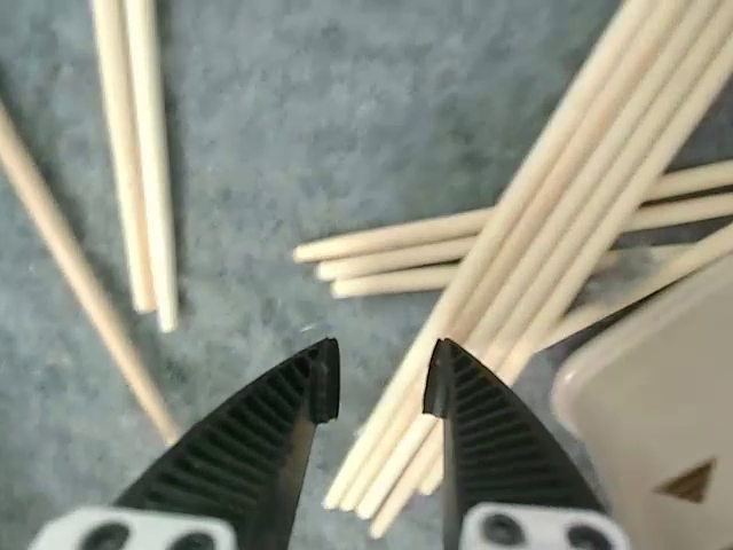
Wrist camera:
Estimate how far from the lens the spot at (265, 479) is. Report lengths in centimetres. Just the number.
8.7
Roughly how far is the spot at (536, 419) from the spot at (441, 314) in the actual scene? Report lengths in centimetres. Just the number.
4.5
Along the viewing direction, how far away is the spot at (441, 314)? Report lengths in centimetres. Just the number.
14.1
